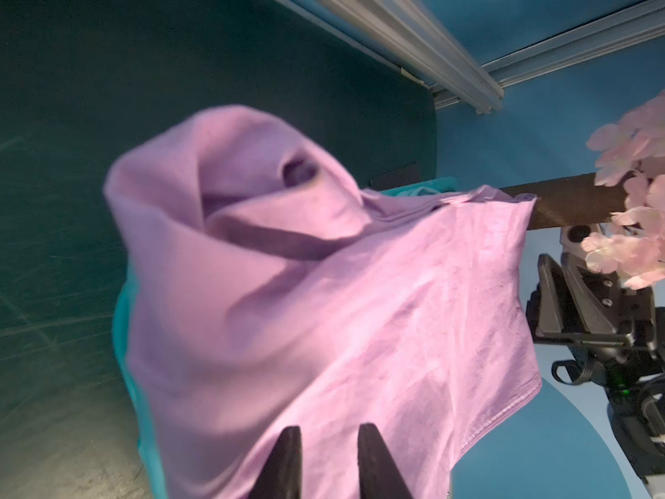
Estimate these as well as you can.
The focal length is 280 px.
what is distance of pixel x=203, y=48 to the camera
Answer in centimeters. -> 20.4
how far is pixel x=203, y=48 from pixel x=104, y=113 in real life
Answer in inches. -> 3.3
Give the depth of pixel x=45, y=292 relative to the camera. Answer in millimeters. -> 152
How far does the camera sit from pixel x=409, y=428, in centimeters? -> 16.9
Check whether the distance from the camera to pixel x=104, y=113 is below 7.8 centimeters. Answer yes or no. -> No
